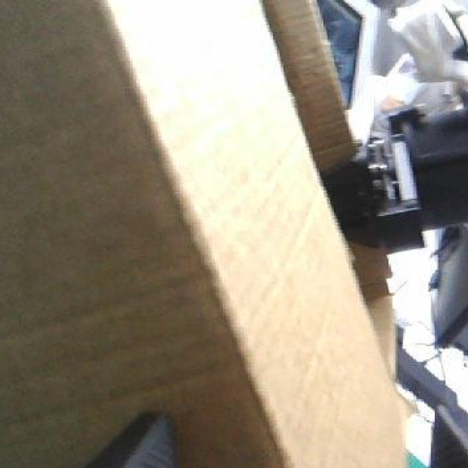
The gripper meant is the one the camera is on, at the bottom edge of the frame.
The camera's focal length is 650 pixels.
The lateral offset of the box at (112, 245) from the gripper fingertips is 0.032 m left.
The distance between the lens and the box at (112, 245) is 0.107 m.
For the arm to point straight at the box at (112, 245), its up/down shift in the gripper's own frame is 0.040 m up.
